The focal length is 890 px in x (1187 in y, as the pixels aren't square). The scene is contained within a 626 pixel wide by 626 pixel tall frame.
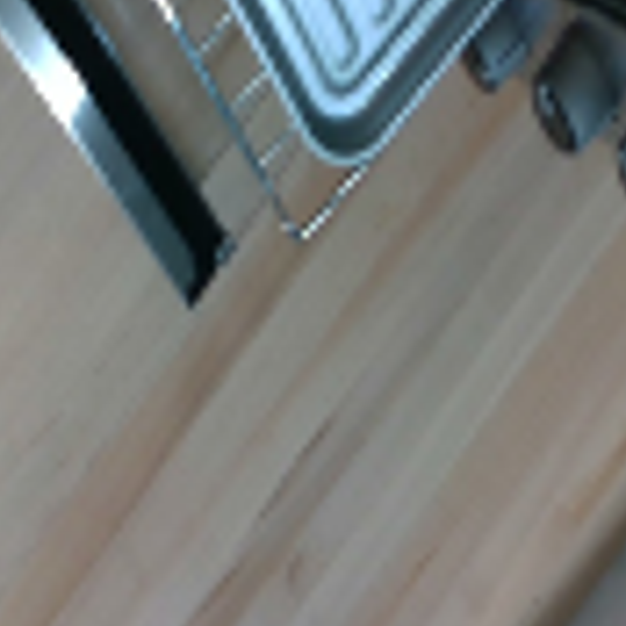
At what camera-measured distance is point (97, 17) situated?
0.42 meters

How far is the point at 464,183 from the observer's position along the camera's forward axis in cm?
54.9

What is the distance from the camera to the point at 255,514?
0.56 meters

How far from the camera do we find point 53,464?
1.577 feet

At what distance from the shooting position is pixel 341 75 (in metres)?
0.38

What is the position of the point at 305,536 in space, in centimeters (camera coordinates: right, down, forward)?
(-0.5, 10.9, 58.0)

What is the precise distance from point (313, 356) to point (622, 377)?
0.855 feet

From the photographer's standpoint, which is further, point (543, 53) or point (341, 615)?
point (341, 615)

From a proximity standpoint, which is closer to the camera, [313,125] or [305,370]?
[313,125]

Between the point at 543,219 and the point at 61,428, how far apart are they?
31.9 cm

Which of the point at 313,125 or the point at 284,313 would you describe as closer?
the point at 313,125

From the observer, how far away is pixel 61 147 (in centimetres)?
43.0

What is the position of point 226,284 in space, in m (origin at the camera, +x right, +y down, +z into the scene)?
(-0.049, -0.012, 0.500)

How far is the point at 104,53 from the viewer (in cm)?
41.9

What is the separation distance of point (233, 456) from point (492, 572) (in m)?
0.24

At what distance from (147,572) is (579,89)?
31.9cm

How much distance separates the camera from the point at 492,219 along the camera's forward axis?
568 millimetres

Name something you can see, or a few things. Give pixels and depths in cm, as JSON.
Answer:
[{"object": "wooden table", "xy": [320, 514], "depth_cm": 58.0}]
